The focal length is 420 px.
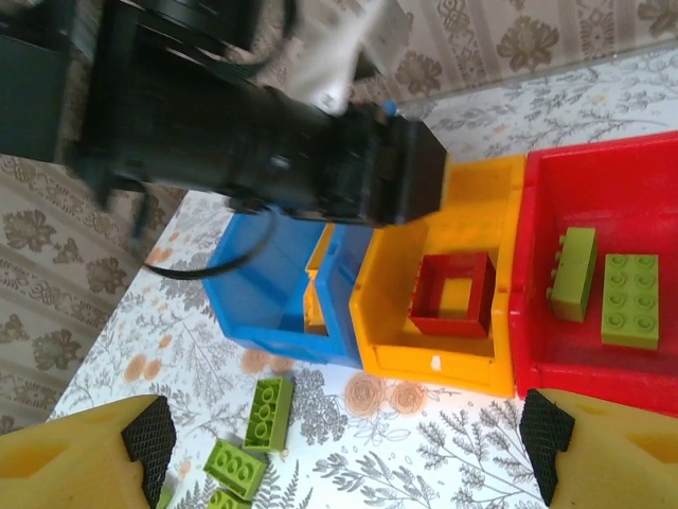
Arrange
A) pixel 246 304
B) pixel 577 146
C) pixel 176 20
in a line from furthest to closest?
pixel 246 304
pixel 577 146
pixel 176 20

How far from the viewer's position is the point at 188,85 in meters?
0.162

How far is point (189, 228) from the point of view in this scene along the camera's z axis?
70.5 centimetres

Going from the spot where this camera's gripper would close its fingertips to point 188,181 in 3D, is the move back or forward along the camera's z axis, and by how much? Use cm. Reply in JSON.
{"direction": "forward", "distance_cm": 8.7}

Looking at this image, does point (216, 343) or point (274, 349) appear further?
point (216, 343)

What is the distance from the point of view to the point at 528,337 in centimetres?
26.5

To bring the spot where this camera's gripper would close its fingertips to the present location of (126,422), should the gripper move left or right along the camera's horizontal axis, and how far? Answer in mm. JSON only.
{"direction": "left", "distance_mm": 41}

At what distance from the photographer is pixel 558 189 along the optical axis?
0.333 metres

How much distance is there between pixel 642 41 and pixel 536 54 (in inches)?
4.06

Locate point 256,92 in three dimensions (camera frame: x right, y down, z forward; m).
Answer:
(-0.038, -0.073, 0.185)

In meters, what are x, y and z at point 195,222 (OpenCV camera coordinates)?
(-0.250, -0.055, 0.704)

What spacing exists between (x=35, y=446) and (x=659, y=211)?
396 millimetres

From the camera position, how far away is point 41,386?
2.133ft

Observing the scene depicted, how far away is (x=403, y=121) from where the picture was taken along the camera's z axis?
8.98 inches

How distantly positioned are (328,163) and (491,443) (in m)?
0.229

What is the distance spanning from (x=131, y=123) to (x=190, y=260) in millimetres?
523

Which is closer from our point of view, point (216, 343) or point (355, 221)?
point (355, 221)

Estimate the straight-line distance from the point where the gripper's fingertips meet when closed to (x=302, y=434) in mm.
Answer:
312

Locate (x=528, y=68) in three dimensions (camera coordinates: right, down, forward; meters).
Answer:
(0.229, -0.229, 0.505)

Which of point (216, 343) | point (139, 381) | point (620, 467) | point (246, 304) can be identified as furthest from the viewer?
point (139, 381)

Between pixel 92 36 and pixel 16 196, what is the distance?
634 mm

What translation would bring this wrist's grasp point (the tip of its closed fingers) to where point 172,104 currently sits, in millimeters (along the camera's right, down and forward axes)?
(-66, -93, 64)

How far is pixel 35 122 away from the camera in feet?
0.427

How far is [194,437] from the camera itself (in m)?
0.438

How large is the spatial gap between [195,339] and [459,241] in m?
0.349

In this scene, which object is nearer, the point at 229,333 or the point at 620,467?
the point at 620,467

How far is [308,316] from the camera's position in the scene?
412mm
